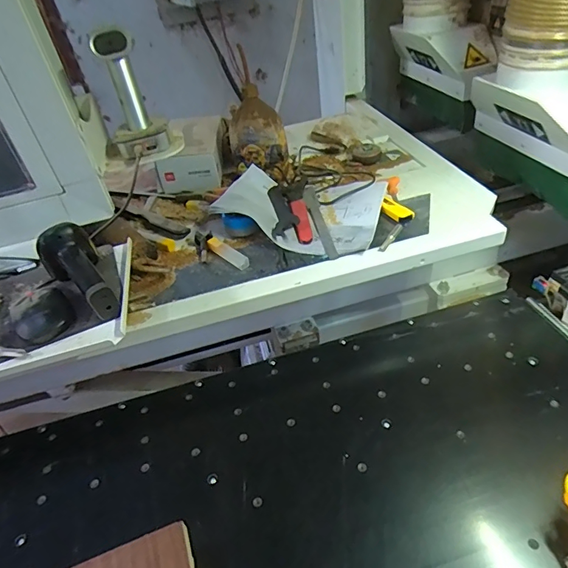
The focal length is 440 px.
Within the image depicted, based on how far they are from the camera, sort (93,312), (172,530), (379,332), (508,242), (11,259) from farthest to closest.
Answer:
1. (508,242)
2. (379,332)
3. (11,259)
4. (93,312)
5. (172,530)

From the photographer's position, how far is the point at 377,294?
115.1 cm

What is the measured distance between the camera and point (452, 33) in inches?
39.79

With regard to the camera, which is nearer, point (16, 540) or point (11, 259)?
point (16, 540)

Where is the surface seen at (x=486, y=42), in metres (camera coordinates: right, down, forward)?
(0.474, -0.565, 1.040)

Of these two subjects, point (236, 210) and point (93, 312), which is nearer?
point (93, 312)

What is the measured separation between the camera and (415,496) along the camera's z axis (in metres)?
0.545

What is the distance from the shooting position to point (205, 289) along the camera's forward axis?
0.711 meters

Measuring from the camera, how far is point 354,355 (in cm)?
73.8

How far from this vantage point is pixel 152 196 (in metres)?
0.947

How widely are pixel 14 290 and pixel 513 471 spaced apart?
0.695 metres

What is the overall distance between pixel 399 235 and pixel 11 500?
2.280 ft

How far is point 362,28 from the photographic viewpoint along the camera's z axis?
1155 mm

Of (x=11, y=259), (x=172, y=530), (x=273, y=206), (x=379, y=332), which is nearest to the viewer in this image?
(x=172, y=530)

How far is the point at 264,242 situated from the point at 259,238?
1.4 centimetres

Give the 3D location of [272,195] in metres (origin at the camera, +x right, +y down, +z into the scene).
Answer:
(-0.023, -0.174, 0.875)

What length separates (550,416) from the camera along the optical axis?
60.8cm

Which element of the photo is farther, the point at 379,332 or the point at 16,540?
the point at 379,332

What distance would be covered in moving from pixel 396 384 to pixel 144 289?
1.397 ft

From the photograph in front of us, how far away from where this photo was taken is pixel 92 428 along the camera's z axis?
698 millimetres

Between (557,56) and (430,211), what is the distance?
327mm

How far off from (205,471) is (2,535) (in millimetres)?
273

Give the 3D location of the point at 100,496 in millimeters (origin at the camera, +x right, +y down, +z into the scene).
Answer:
(-248, 288, 602)
